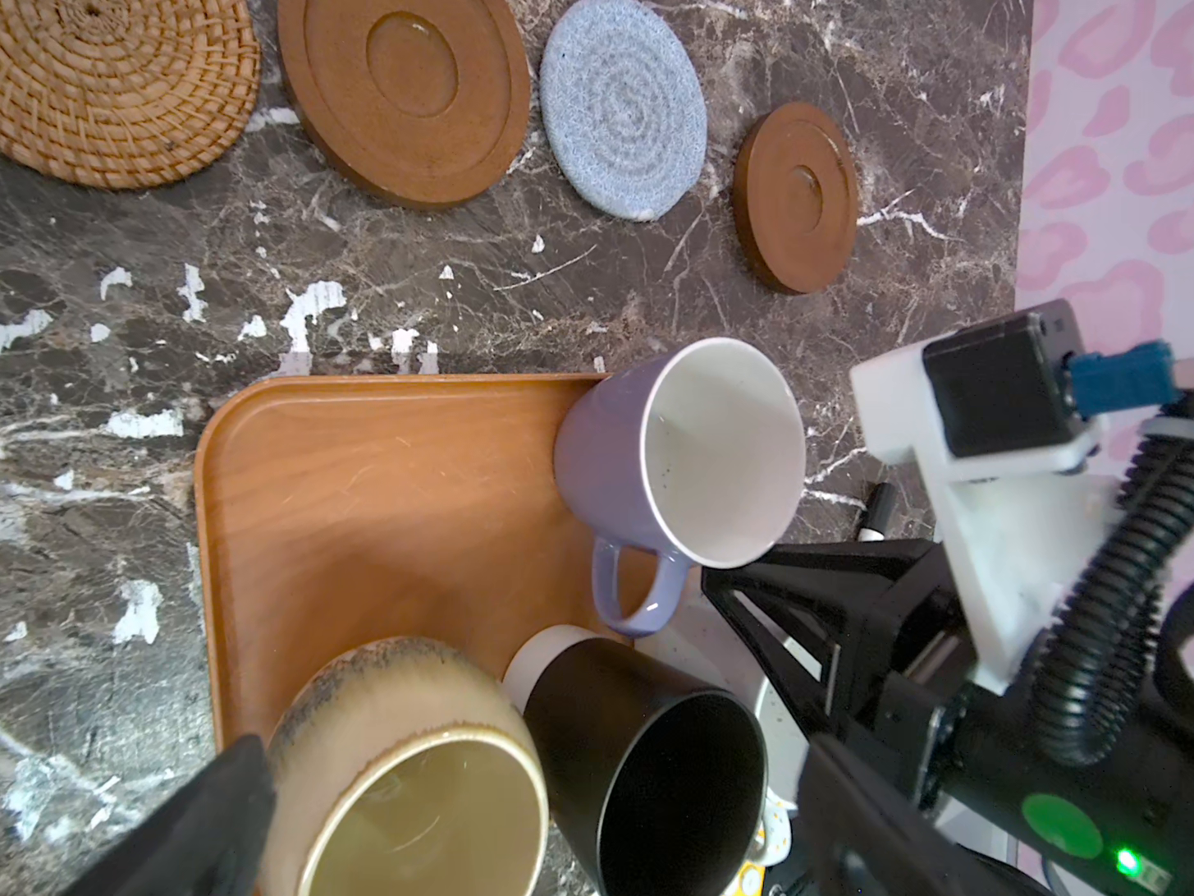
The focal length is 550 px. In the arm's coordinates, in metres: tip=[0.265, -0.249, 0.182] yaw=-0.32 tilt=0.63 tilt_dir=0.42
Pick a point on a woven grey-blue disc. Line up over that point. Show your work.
Woven grey-blue disc: pixel (622, 104)
Spot straight below the gripper: (338, 558)
Gap right in the image: about 0.146 m
Gap up in the image: about 0.213 m
Image right, in the arm's axes = (cos(yaw), sin(yaw)) = (cos(-0.32), sin(-0.32)) = (0.949, -0.315)
Image up, in the arm's axes = (-sin(yaw), cos(yaw)) = (0.315, 0.949)
Move = gap right * image right + gap up * image up = 0.146 * (0.949, -0.315) + 0.213 * (0.315, 0.949) = (0.206, 0.156) m
Target = tip + move = (0.265, -0.249) + (0.206, 0.156) = (0.471, -0.093) m
Length of the move = sqrt(0.206^2 + 0.156^2) = 0.258 m
Lined up before moving (within 0.02 m)? 0.258 >= 0.02, so no
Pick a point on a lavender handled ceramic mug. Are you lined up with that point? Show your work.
Lavender handled ceramic mug: pixel (622, 463)
Spot straight below the gripper: (338, 558)
Gap right in the image: about 0.100 m
Gap up in the image: about 0.039 m
Image right, in the arm's axes = (cos(yaw), sin(yaw)) = (cos(-0.32), sin(-0.32)) = (0.949, -0.315)
Image up, in the arm's axes = (-sin(yaw), cos(yaw)) = (0.315, 0.949)
Move = gap right * image right + gap up * image up = 0.100 * (0.949, -0.315) + 0.039 * (0.315, 0.949) = (0.107, 0.006) m
Target = tip + move = (0.265, -0.249) + (0.107, 0.006) = (0.372, -0.243) m
Length of the move = sqrt(0.107^2 + 0.006^2) = 0.107 m
Lined up (within 0.02 m)? 0.107 >= 0.02, so no
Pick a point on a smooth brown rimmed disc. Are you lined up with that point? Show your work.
Smooth brown rimmed disc: pixel (405, 77)
Spot straight below the gripper: (338, 558)
Gap right in the image: about 0.030 m
Gap up in the image: about 0.195 m
Image right, in the arm's axes = (cos(yaw), sin(yaw)) = (cos(-0.32), sin(-0.32)) = (0.949, -0.315)
Image up, in the arm's axes = (-sin(yaw), cos(yaw)) = (0.315, 0.949)
Move = gap right * image right + gap up * image up = 0.030 * (0.949, -0.315) + 0.195 * (0.315, 0.949) = (0.090, 0.176) m
Target = tip + move = (0.265, -0.249) + (0.090, 0.176) = (0.355, -0.073) m
Length of the move = sqrt(0.090^2 + 0.176^2) = 0.198 m
Lined up (within 0.02 m)? 0.198 >= 0.02, so no
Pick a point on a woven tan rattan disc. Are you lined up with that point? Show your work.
Woven tan rattan disc: pixel (67, 63)
Spot straight below the gripper: (338, 558)
Gap right in the image: about -0.087 m
Gap up in the image: about 0.170 m
Image right, in the arm's axes = (cos(yaw), sin(yaw)) = (cos(-0.32), sin(-0.32)) = (0.949, -0.315)
Image up, in the arm's axes = (-sin(yaw), cos(yaw)) = (0.315, 0.949)
Move = gap right * image right + gap up * image up = -0.087 * (0.949, -0.315) + 0.170 * (0.315, 0.949) = (-0.029, 0.189) m
Target = tip + move = (0.265, -0.249) + (-0.029, 0.189) = (0.236, -0.060) m
Length of the move = sqrt((-0.029)^2 + 0.189^2) = 0.191 m
Lined up (within 0.02 m)? 0.191 >= 0.02, so no
